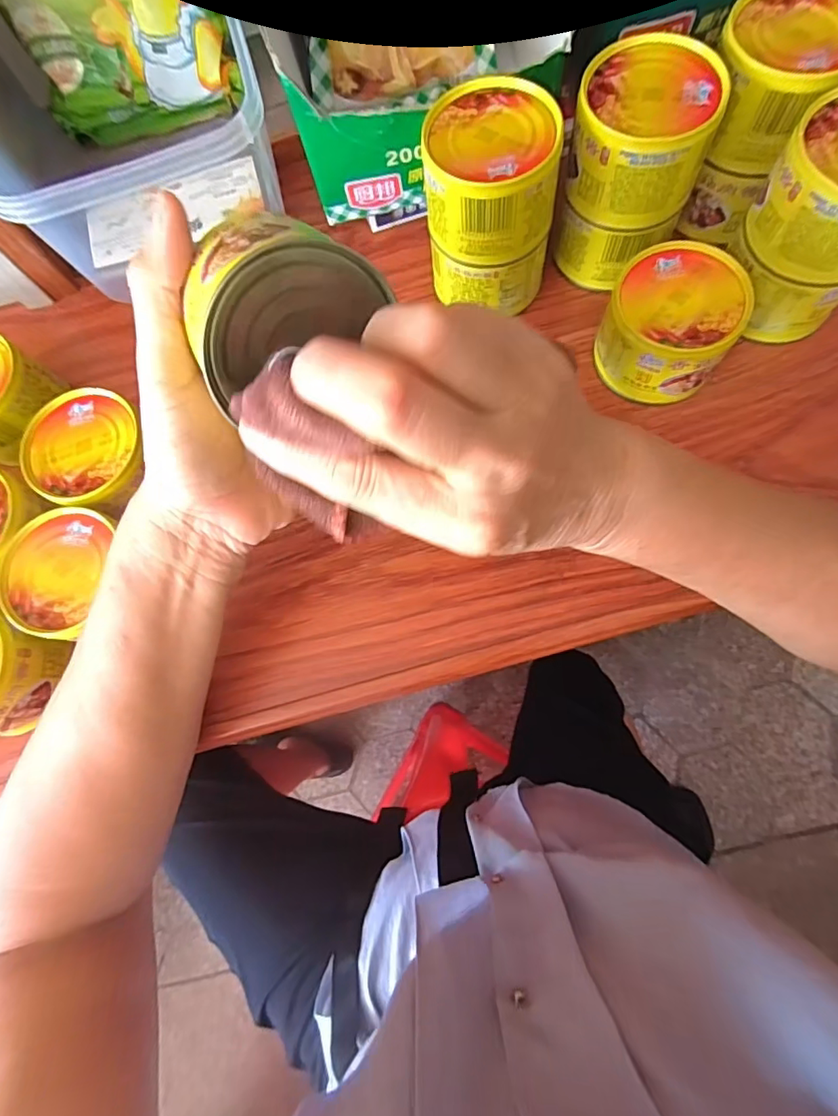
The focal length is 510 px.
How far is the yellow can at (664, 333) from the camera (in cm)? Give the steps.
Opposite edges: (673, 241), (673, 404)
Actual size ≈ 9.5 cm
Size in pixels = 404 - 241 = 163 px
Depth = focal length * actual size / size in pixels = 510 * 9.5 / 163 = 29.7 cm
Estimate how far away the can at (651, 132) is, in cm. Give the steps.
Opposite edges: (646, 33), (645, 229)
Actual size ≈ 10.7 cm
Size in pixels = sqrt((646 - 645)^2 + (229 - 33)^2) = 196 px
Depth = focal length * actual size / size in pixels = 510 * 10.7 / 196 = 27.8 cm
